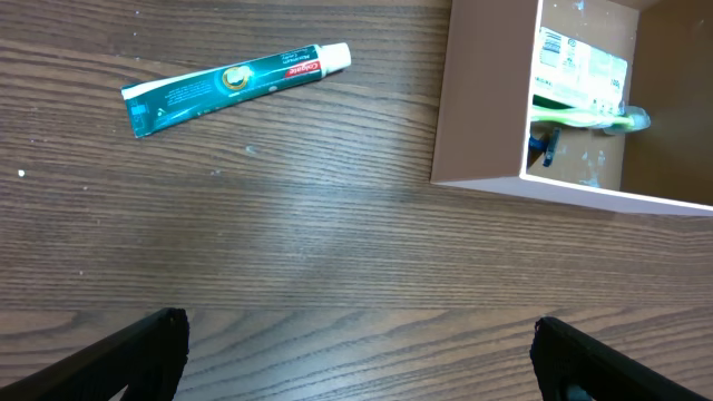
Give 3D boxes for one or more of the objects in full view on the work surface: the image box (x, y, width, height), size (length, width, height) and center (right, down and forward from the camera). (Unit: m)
- green toothpaste tube: [121, 43, 230, 95]; [0.144, 0.031, 0.022]; [-0.074, -0.076, 0.236] m

